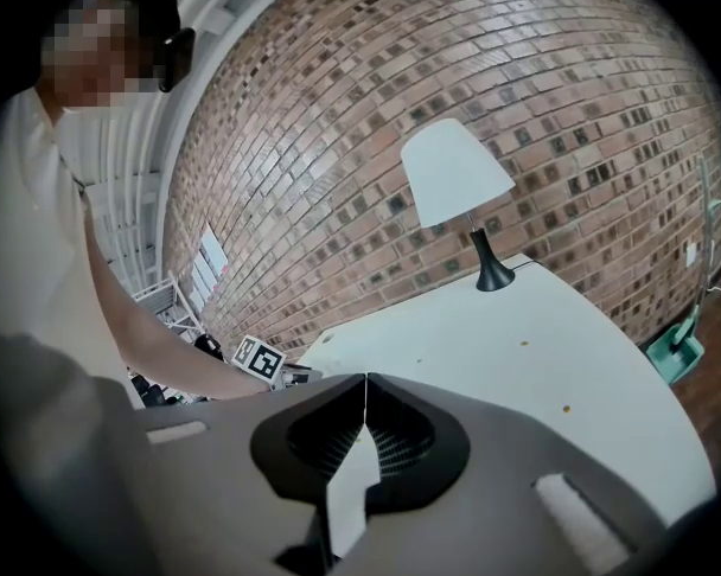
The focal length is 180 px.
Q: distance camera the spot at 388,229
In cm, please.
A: 52.9 centimetres
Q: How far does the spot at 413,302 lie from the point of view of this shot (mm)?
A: 549 millimetres
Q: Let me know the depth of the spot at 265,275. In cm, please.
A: 83.7 centimetres
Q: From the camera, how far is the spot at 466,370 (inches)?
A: 9.0 inches
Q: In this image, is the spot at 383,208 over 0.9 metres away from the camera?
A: No
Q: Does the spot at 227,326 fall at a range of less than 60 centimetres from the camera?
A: No
